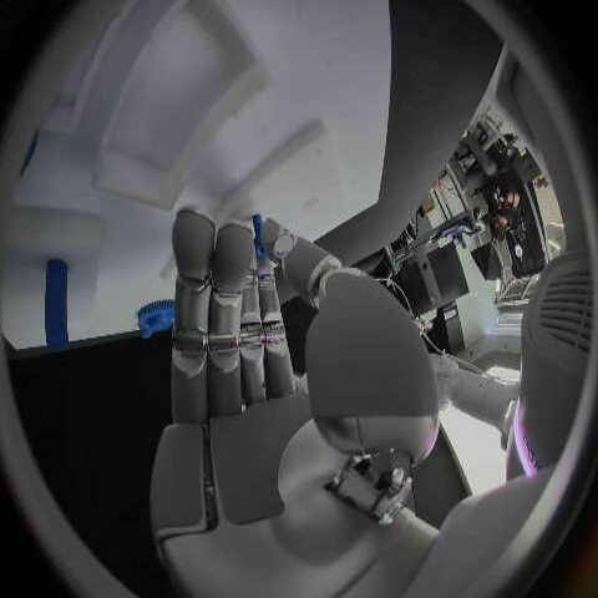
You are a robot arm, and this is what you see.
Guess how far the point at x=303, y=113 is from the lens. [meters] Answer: 0.068 m
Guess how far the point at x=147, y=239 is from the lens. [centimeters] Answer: 8.9 cm
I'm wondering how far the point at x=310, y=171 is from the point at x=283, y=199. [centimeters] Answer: 2.9 cm
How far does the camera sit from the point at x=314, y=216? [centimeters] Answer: 16.9 cm
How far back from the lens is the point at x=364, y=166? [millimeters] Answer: 122 mm
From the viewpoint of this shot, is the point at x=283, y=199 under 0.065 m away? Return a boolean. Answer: False
